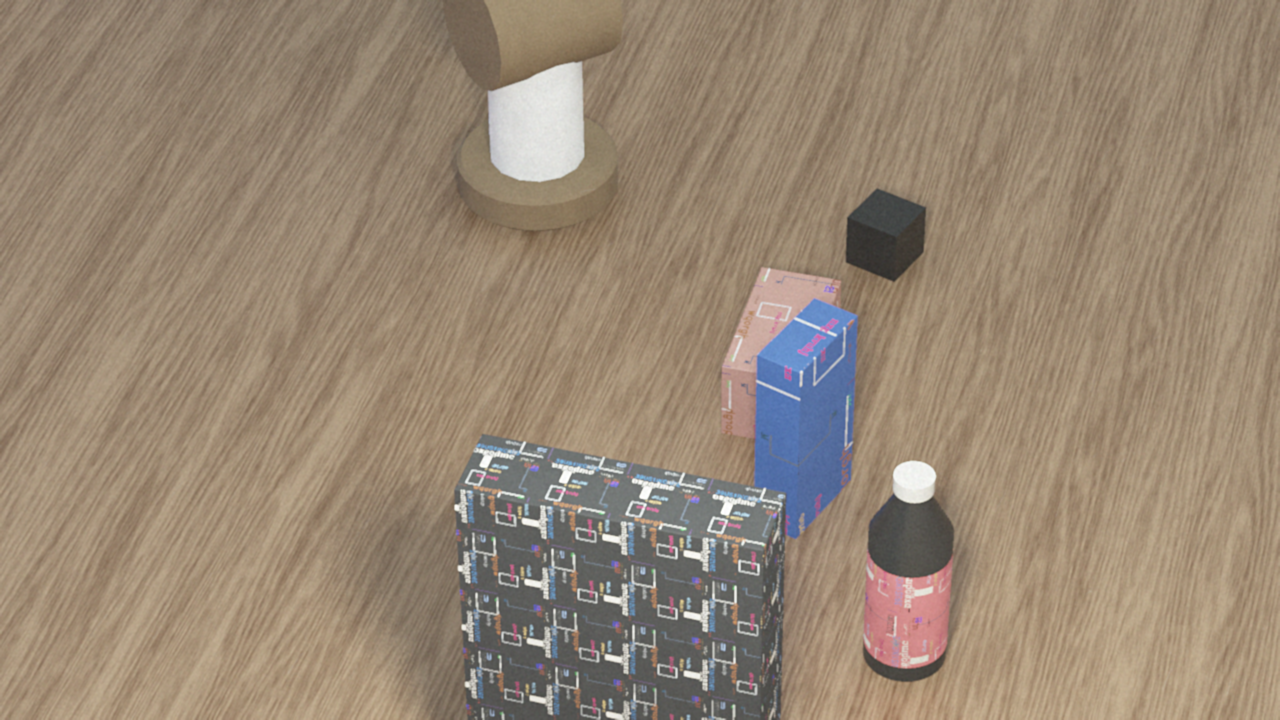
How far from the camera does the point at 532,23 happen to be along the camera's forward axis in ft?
9.406

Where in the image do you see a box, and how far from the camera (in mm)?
(806, 411), 2615 mm

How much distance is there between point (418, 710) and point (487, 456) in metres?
0.326

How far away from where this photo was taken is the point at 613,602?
229.8 centimetres

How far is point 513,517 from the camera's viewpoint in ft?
7.464

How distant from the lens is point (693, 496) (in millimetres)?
2267

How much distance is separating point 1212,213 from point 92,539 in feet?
3.332

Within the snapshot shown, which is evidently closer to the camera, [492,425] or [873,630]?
[873,630]

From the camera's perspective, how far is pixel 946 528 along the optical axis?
2.500m

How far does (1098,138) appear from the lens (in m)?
3.089

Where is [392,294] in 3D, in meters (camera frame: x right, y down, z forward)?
(-0.211, -0.056, 2.927)

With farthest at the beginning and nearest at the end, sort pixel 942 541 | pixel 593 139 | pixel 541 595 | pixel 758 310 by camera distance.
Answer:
pixel 593 139, pixel 758 310, pixel 942 541, pixel 541 595

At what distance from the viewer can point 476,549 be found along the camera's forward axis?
7.561 feet

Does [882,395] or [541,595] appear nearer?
[541,595]

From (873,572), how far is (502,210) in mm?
616

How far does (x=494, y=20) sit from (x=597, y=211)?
22.9 cm

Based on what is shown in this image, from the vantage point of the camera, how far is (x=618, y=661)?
233.3cm

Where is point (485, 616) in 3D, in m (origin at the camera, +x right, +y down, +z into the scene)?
(-0.105, 0.175, 2.343)
